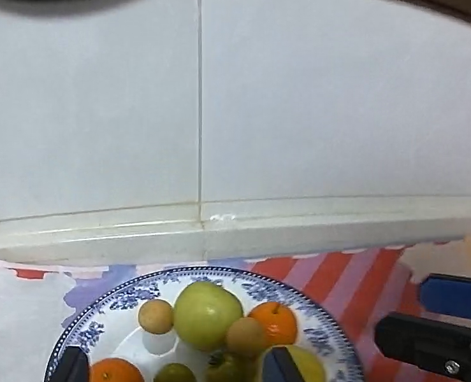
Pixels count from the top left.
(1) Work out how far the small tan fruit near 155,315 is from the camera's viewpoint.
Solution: 10.6 in.
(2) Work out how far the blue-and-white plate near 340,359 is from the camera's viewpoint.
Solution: 10.1 in.
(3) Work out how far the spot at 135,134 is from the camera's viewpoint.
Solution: 11.6 in.
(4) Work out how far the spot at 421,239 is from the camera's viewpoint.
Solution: 15.6 in.
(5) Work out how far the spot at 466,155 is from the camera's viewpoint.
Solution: 14.8 in.
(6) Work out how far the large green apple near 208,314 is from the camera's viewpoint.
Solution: 9.8 in.
